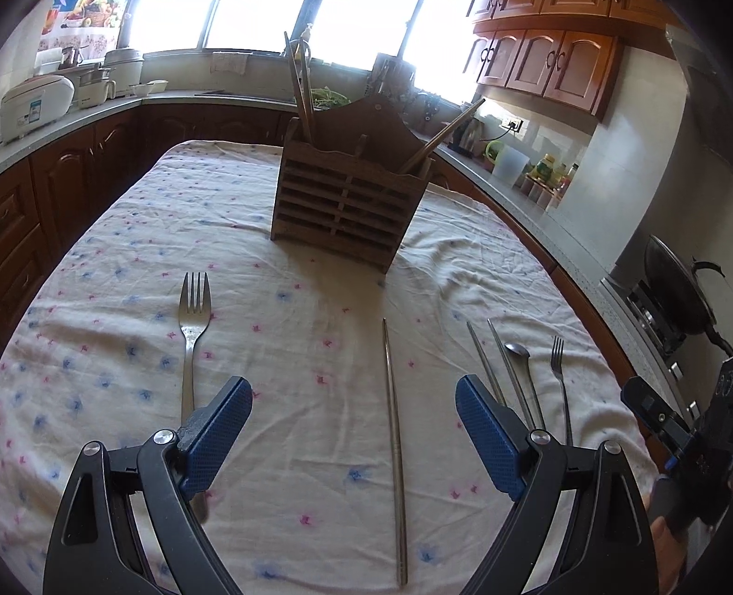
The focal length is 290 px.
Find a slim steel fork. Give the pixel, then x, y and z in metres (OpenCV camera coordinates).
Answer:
(562, 386), at (0.243, 0.108, 0.283)

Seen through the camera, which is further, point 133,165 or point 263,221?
point 133,165

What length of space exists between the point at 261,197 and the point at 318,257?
0.516 feet

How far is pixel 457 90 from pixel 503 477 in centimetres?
226.6

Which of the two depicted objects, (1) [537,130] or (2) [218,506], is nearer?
(2) [218,506]

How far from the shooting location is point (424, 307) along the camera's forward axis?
1.005ft

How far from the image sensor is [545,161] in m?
1.087

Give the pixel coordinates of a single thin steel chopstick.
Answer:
[394,442]

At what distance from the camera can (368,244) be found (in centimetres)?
31.3

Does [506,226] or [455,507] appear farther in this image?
[506,226]

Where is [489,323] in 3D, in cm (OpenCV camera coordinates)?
(14.9, 3.2, 32.8)

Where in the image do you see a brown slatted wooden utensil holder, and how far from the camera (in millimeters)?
(339,204), 284 millimeters

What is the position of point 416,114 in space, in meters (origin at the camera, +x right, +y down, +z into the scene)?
(0.310, -1.087, 1.445)

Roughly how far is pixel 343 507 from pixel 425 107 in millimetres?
1823

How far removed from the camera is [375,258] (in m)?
0.323

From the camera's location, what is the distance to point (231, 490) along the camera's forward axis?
123 millimetres

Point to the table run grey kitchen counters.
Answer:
(519, 195)

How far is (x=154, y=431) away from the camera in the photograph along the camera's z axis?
0.126 metres

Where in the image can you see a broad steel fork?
[194,330]

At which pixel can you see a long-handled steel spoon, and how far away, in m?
(518,351), 0.296 m

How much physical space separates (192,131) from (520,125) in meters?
1.768

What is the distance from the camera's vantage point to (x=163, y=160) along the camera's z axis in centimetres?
40.1

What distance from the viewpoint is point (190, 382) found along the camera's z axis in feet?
0.528
